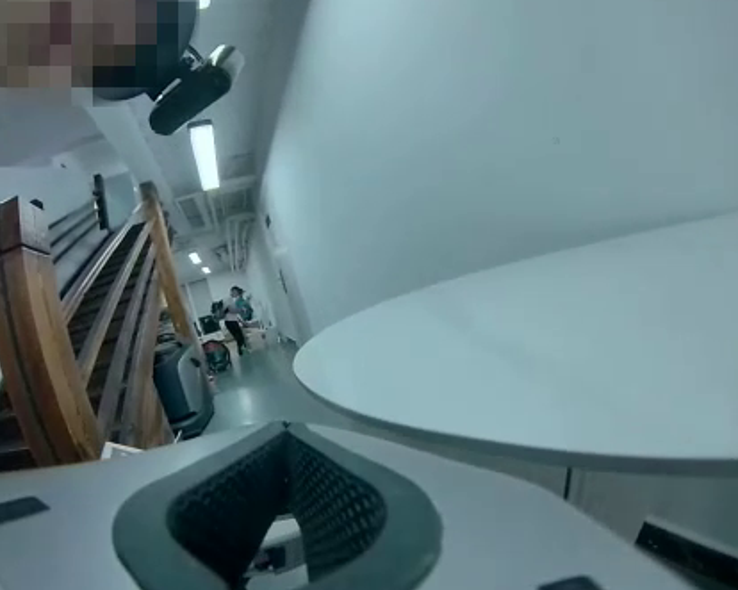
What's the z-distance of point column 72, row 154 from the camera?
Maybe 304.5 cm.
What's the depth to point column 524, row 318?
About 24.6 cm.
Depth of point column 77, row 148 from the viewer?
303.1 cm, roughly.
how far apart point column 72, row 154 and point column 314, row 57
My estimate is 633.9 cm.
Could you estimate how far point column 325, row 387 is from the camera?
Estimated at 20.8 cm.
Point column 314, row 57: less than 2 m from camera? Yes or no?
Yes
